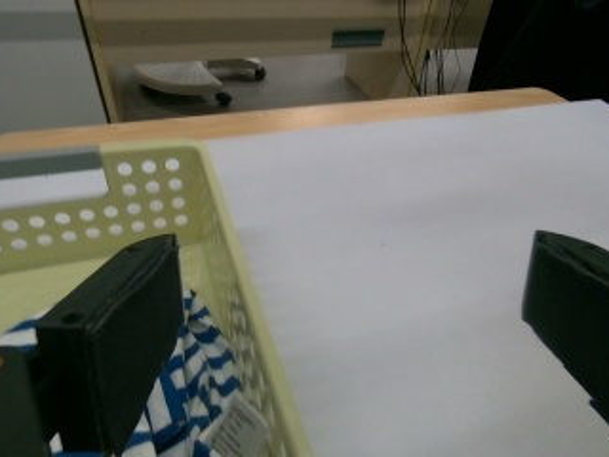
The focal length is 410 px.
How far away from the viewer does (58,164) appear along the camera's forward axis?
0.835 ft

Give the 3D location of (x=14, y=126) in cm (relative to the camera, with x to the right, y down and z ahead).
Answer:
(-89.3, -31.4, 127.1)

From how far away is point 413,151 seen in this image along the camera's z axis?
1.481 ft

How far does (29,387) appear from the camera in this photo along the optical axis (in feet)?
0.18

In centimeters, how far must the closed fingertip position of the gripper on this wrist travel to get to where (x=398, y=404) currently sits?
16.0

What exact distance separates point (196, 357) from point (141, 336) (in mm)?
176

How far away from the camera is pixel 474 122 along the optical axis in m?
0.52

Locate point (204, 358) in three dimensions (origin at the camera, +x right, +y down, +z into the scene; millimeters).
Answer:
(-58, 75, 239)

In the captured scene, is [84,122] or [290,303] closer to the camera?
[290,303]

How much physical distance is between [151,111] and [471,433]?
1.77m

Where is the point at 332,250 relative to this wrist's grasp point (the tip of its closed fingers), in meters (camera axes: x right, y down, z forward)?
(0.011, 0.010, 0.214)

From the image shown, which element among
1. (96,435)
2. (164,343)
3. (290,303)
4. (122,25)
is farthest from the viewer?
(122,25)

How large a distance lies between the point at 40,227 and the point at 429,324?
26.7cm

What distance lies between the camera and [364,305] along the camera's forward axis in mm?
287

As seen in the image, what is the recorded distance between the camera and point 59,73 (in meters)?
1.23

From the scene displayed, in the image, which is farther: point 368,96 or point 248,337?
point 368,96

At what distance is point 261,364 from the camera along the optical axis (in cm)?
16.5

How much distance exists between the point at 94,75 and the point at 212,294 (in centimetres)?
126.5

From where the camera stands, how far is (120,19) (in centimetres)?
122.6

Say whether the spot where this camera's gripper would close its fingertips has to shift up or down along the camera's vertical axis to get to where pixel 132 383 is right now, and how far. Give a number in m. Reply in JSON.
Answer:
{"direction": "down", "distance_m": 0.019}

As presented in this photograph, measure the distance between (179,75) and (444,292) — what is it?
1748mm

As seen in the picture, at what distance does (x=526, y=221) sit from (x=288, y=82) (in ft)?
6.01

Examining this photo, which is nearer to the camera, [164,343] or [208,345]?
[164,343]

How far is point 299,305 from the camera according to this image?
0.28 metres

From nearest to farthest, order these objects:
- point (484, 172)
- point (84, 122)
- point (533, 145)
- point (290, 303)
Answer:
point (290, 303) → point (484, 172) → point (533, 145) → point (84, 122)

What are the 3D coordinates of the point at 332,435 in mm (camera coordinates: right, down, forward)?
(15, 111, 220)

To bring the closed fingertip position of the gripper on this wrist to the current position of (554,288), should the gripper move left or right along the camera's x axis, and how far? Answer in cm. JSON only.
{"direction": "right", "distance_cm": 3.9}
